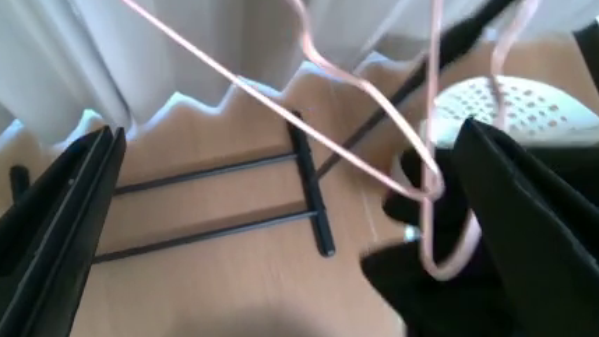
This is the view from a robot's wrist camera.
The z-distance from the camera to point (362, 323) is 46 inches.
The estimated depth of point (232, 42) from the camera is 40 inches.
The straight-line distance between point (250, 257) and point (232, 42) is 21 inches.
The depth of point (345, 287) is 47 inches.
